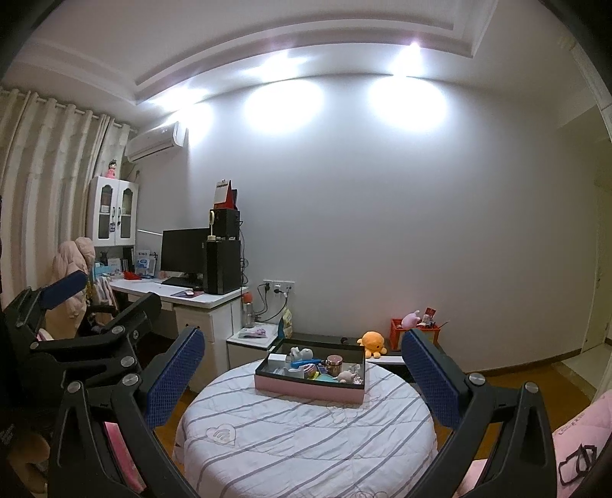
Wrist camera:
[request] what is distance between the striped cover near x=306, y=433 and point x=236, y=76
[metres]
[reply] 2.4
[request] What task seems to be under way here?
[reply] Possibly sorting or picking up small items
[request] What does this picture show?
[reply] It shows a wide-angle view of a room with a cloth-covered round table holding an open box of small items, a desk with a computer monitor behind it on the left, and black grippers with blue pads in the foreground.
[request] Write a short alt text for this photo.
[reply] Two robot grippers beside a round table with a striped cover and a pink-sided box of small items in a bedroom-like room.
